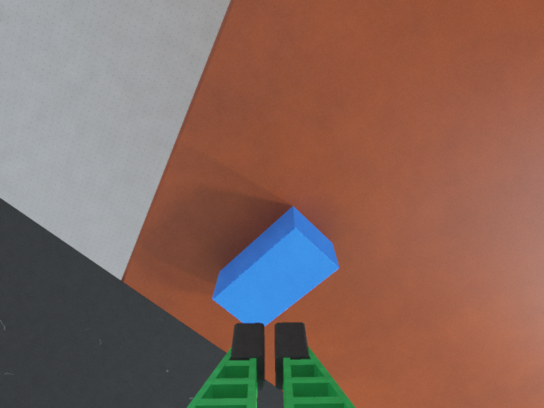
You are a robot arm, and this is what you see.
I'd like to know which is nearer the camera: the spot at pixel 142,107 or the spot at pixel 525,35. The spot at pixel 525,35.
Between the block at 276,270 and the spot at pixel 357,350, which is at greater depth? The spot at pixel 357,350.
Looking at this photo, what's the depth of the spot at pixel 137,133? ~43.7 in.
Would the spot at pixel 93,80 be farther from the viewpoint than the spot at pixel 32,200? No.
